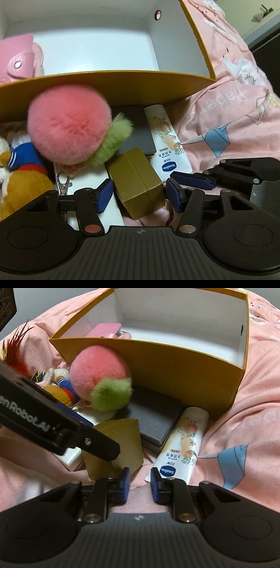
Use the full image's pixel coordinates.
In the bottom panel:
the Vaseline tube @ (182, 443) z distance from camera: 195 mm
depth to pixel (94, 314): 275 mm
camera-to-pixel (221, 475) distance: 136 mm
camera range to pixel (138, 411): 219 mm
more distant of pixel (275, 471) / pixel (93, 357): pixel (93, 357)
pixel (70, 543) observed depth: 38 mm
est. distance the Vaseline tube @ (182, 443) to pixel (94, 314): 318 mm
